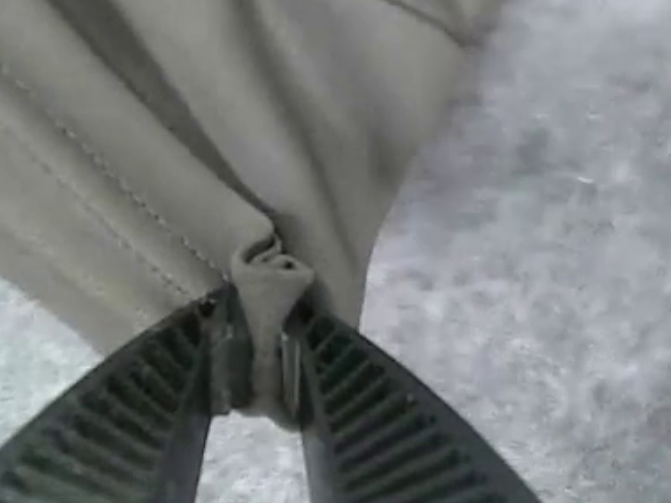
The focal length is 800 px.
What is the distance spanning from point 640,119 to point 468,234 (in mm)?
41

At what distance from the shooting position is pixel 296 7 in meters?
0.142

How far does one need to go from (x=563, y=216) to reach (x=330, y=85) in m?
0.061

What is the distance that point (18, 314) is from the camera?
179mm

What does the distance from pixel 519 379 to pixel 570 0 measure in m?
0.086

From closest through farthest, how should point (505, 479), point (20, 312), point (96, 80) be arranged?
1. point (505, 479)
2. point (96, 80)
3. point (20, 312)

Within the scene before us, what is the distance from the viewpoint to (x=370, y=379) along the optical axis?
0.113 meters

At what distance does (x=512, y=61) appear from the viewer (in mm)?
157

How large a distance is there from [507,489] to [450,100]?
0.086 meters

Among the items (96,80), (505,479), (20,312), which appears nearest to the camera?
(505,479)

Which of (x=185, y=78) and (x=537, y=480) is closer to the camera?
(x=185, y=78)

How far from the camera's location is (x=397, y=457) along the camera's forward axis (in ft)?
0.317

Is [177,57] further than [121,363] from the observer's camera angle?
Yes

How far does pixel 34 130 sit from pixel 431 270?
88 millimetres

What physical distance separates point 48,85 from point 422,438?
0.088 meters

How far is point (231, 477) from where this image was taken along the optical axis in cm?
20.2

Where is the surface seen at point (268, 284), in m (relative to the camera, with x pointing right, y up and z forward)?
(-0.011, -0.005, 0.127)

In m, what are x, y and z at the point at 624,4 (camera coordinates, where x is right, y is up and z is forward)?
(0.055, 0.047, 0.153)

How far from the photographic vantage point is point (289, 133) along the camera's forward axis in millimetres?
144

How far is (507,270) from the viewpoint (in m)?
0.179

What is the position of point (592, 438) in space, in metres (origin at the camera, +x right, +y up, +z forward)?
(0.061, -0.044, 0.200)

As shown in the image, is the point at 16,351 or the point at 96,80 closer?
the point at 96,80

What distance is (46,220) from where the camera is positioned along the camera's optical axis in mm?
144
